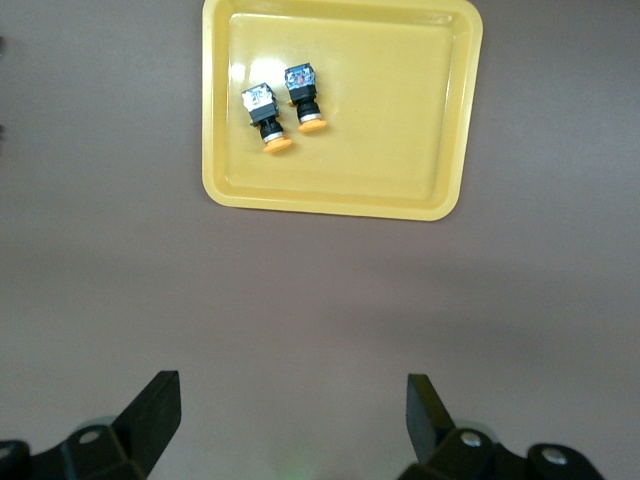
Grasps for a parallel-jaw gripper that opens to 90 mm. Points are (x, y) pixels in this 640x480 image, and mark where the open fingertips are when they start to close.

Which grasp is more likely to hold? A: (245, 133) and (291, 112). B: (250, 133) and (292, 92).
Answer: A

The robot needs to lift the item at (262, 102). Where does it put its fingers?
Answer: [[246, 129], [288, 112]]

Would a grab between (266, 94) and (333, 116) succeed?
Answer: No

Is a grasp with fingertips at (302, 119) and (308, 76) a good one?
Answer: No

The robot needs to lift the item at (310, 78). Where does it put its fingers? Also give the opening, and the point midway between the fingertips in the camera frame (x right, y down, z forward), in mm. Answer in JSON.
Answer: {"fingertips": [[285, 105], [325, 95]], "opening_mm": 53, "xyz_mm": [-22, -181, 495]}

